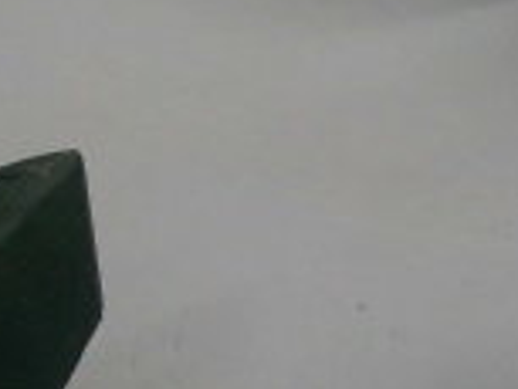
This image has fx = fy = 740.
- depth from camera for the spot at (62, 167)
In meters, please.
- Roughly 0.102 m
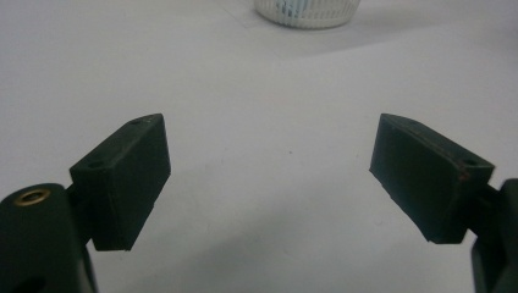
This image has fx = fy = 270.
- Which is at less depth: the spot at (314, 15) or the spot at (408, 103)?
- The spot at (408, 103)
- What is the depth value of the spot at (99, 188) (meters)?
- Roughly 0.066 m
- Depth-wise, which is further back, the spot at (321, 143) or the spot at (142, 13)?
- The spot at (142, 13)
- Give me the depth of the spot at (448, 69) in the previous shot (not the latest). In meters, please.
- Roughly 0.243 m
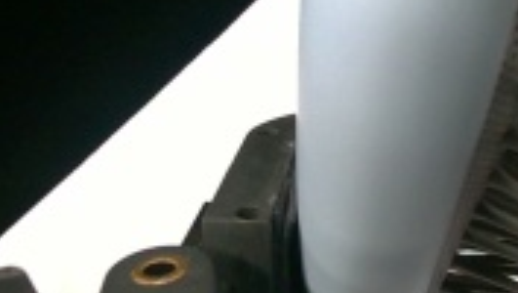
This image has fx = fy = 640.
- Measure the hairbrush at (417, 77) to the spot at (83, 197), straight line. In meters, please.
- Roughly 0.498 m
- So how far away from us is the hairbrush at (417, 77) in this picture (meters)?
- Roughly 0.056 m
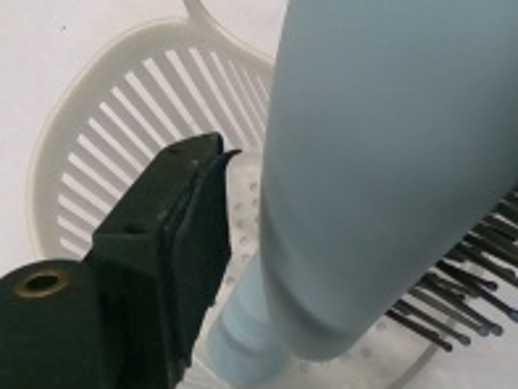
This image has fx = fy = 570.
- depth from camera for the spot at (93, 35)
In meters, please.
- Roughly 0.330 m
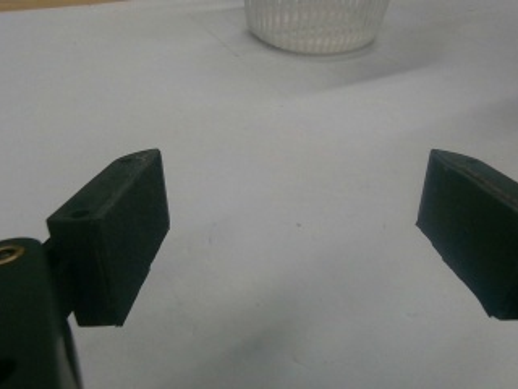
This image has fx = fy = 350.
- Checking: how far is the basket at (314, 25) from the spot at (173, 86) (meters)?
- Roughly 0.122 m
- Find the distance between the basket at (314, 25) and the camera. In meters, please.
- Roughly 0.276 m
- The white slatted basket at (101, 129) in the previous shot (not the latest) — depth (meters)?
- Roughly 0.206 m
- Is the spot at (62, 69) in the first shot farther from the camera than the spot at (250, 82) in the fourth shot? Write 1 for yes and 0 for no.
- 1
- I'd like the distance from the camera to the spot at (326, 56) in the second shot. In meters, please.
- Roughly 0.257 m
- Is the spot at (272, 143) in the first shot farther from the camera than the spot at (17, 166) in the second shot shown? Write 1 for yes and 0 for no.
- 1
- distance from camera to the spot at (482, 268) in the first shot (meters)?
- Roughly 0.176 m
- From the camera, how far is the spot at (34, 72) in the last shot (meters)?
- Roughly 0.252 m
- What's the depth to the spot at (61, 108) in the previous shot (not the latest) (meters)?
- Roughly 0.190 m
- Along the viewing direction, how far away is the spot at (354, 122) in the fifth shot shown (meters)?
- Roughly 0.234 m
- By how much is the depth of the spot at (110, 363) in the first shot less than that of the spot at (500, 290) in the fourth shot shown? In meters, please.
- 0.063 m
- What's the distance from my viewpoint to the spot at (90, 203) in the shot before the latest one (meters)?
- Roughly 0.205 m
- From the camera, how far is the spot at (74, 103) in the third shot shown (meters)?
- Roughly 1.185 m
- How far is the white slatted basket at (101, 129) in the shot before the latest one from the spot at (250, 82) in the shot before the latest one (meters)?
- Roughly 0.055 m
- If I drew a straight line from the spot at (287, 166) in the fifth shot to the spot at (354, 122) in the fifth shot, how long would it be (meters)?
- Roughly 0.068 m
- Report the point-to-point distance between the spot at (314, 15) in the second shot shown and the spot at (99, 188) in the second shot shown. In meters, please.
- Roughly 0.278 m
